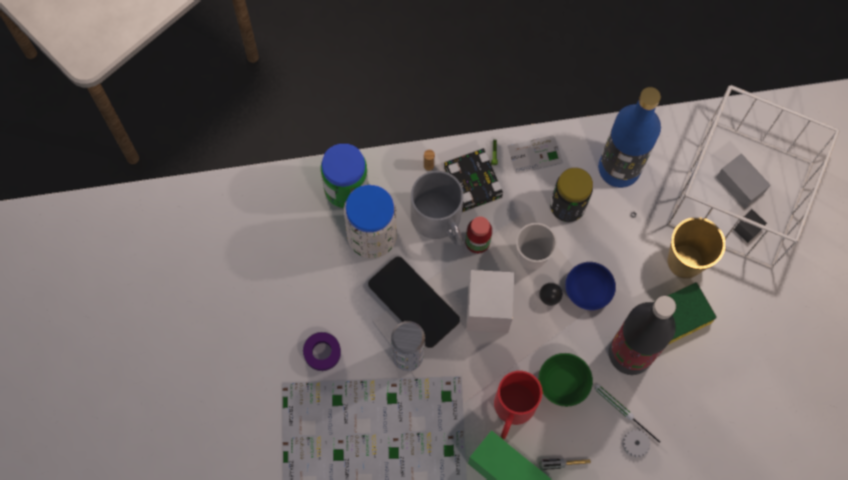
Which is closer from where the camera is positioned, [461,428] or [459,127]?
[461,428]

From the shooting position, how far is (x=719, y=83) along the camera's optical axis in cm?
313.9

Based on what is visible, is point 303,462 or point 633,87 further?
point 633,87

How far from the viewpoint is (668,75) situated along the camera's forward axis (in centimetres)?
314.4

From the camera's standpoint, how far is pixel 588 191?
84.07 inches

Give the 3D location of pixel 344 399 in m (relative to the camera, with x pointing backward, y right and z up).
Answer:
(-2.135, -0.131, -0.263)

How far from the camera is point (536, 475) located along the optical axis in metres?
2.028

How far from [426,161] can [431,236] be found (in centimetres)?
13.0

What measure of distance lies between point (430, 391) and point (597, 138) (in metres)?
0.541

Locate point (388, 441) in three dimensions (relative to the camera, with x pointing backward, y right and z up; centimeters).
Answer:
(-211.5, -5.8, -32.9)

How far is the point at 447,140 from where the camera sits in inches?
89.86

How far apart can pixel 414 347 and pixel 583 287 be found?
0.343m

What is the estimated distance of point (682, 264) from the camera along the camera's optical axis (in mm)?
2121

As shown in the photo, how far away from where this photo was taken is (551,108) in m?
3.113

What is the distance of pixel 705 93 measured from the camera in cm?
313.1

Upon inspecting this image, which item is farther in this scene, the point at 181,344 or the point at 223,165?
the point at 223,165

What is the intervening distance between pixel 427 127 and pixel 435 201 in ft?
2.870
